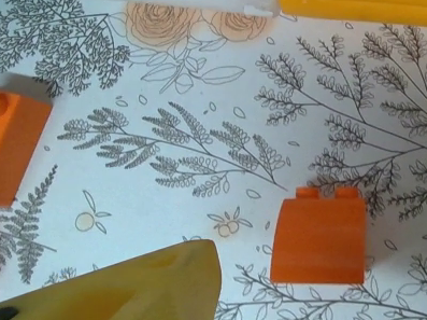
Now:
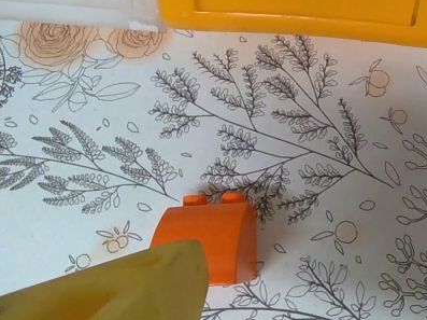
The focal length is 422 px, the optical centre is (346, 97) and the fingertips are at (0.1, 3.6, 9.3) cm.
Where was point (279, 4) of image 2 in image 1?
out of view
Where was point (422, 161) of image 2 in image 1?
out of view
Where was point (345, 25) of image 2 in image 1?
out of view
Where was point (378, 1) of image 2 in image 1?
out of view
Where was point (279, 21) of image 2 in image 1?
[401, 11]
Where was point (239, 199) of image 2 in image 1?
[352, 195]
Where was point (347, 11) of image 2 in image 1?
out of view
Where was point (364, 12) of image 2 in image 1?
out of view
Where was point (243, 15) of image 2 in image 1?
[364, 4]
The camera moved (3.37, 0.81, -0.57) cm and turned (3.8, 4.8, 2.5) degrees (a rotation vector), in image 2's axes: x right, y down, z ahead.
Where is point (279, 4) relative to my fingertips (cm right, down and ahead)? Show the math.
Match in image 1: out of view, so can't triangulate
Estimated depth ≈ 16.8 cm
Right of the camera = (x − centre x) × depth ÷ focal length = (279 − 346) × 16.8 ÷ 422 = -2.7 cm
Down from the camera = (y − centre y) × depth ÷ focal length = (4 − 97) × 16.8 ÷ 422 = -3.7 cm
From the fingertips = (right, down, depth) − fingertips = (-2.7, -3.7, 16.8) − (0.1, 3.6, 9.3) = (-2.8, -7.3, 7.5) cm
Between the fingers? no
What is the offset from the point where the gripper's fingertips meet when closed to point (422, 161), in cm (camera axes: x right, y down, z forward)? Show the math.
Match in image 1: out of view, so can't triangulate
Estimated depth ≈ 18.2 cm
Right of the camera = (x − centre x) × depth ÷ focal length = (422 − 346) × 18.2 ÷ 422 = 3.3 cm
Down from the camera = (y − centre y) × depth ÷ focal length = (161 − 97) × 18.2 ÷ 422 = 2.8 cm
From the fingertips = (right, down, depth) − fingertips = (3.3, 2.8, 18.2) − (0.1, 3.6, 9.3) = (3.2, -0.8, 8.9) cm
Between the fingers? no
